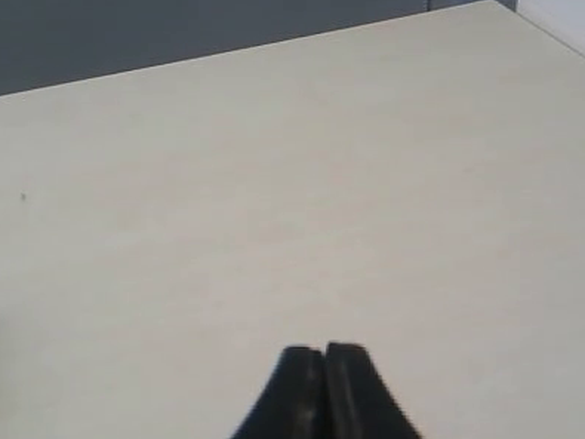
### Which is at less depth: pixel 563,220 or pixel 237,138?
pixel 563,220

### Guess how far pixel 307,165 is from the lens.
49 cm

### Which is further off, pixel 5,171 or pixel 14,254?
pixel 5,171

